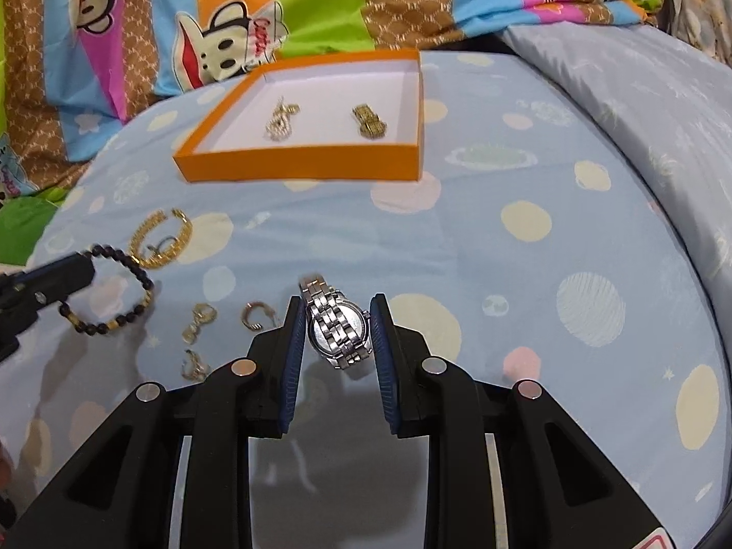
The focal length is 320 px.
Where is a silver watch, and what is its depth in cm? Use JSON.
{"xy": [338, 328], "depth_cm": 12.3}
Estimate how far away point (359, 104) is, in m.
0.31
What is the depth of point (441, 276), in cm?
16.7
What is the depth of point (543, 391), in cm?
6.2
